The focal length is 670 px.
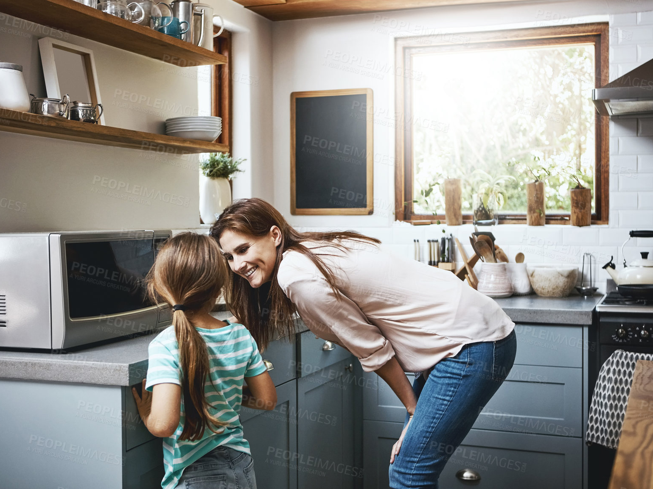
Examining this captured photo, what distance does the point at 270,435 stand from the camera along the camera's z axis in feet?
7.19

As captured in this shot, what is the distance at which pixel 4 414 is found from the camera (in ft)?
5.53

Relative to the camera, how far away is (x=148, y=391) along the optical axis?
1.57 meters

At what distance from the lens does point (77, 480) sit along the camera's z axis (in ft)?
5.27

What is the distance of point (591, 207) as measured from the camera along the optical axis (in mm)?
3343

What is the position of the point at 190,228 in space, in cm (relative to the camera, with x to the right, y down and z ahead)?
(-58, -7, 286)

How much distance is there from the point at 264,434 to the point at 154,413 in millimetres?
768

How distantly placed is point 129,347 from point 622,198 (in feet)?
8.01

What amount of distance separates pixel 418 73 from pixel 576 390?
6.01ft

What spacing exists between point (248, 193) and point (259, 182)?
0.41ft

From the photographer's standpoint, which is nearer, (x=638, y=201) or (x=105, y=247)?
(x=105, y=247)

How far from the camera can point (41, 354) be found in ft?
5.63

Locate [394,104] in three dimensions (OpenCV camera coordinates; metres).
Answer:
(0.36, -0.75, 3.59)

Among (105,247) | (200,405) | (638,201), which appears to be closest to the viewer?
(200,405)

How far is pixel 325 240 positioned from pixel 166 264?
1.38ft

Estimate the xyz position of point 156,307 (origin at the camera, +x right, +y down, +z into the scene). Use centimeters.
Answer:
(-52, 19, 208)

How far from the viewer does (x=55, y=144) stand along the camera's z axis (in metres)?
2.18

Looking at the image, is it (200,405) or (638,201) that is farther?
(638,201)

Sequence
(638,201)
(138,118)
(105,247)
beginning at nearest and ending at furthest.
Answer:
(105,247) → (138,118) → (638,201)

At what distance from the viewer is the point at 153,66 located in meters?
2.64

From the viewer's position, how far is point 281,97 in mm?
3752

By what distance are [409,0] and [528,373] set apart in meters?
1.87

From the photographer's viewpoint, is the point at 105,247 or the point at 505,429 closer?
the point at 105,247
